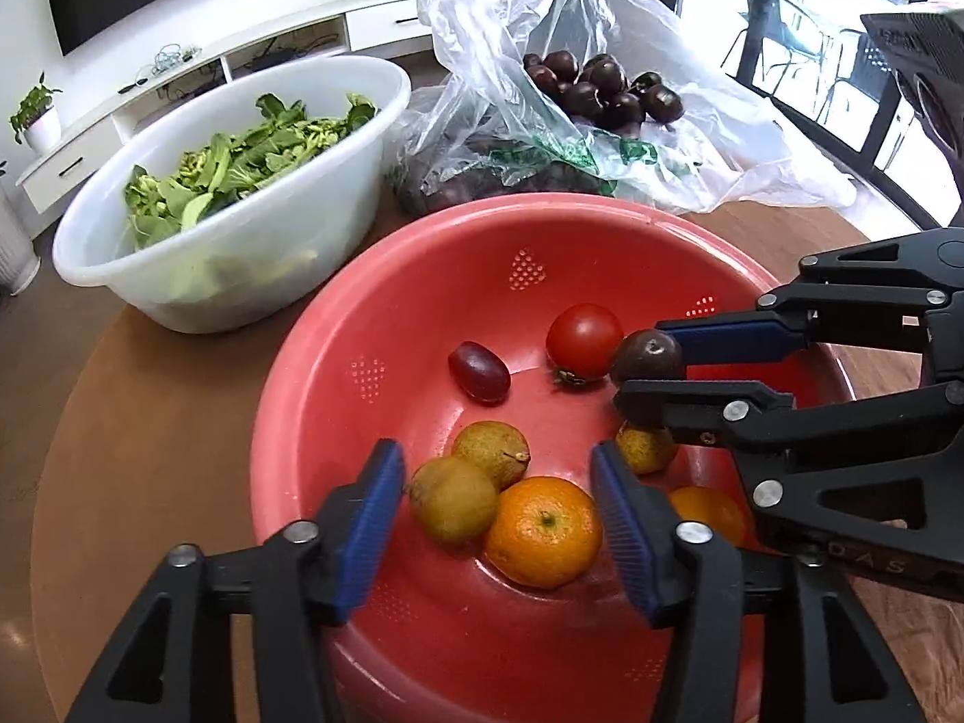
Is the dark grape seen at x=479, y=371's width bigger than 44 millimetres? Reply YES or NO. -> NO
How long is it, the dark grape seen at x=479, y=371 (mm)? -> approximately 29 millimetres
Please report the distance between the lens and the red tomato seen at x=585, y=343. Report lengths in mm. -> approximately 163 millimetres
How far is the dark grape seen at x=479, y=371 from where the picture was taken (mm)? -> approximately 165 millimetres
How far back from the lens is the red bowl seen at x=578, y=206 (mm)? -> approximately 163 millimetres
